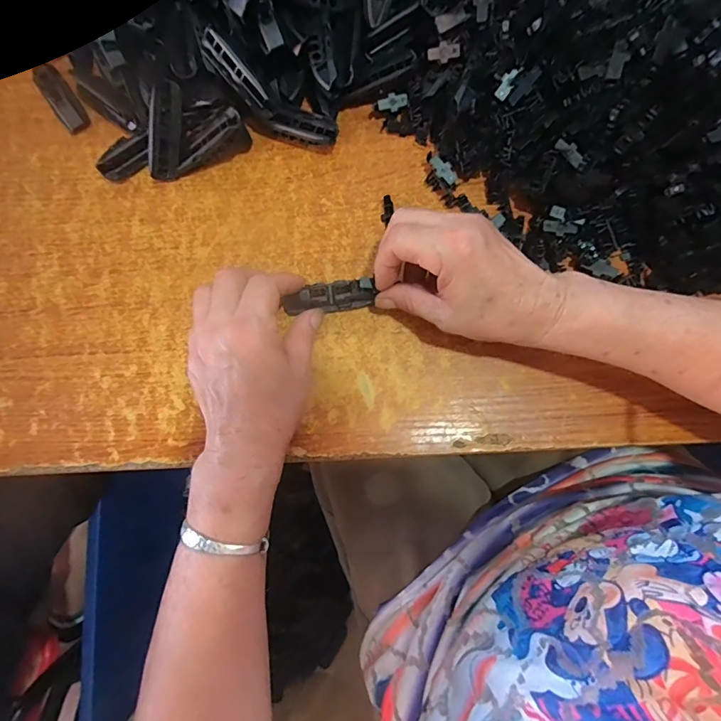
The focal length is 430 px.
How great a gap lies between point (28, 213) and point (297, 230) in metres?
0.232

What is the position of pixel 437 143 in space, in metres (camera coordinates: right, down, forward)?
(0.064, -0.179, 0.357)

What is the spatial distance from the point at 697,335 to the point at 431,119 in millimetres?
259

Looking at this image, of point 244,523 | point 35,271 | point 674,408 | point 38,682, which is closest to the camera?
point 244,523

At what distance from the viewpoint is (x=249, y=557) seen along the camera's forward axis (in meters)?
0.258

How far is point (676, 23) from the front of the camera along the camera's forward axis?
0.266 metres

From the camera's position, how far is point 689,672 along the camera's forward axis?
188 millimetres

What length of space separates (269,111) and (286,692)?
0.890 meters

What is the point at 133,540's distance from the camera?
24.69 inches

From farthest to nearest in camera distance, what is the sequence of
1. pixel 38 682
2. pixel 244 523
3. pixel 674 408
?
1. pixel 38 682
2. pixel 674 408
3. pixel 244 523

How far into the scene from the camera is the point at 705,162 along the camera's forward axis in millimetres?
299

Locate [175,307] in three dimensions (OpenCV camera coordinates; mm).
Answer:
(-149, -43, 349)

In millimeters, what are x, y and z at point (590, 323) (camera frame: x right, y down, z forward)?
(140, -23, 263)

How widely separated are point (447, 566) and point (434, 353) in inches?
7.18

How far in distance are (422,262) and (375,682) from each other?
0.352 metres

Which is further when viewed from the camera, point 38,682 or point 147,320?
point 38,682

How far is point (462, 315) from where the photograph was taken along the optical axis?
280 mm

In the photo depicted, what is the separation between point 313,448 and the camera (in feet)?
1.067

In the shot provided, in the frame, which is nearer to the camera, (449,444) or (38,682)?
(449,444)

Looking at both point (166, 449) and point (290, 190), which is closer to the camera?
point (166, 449)

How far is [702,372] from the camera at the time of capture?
0.257 m

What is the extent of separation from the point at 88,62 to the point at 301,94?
0.633ft

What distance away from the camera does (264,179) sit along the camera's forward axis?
1.209 feet
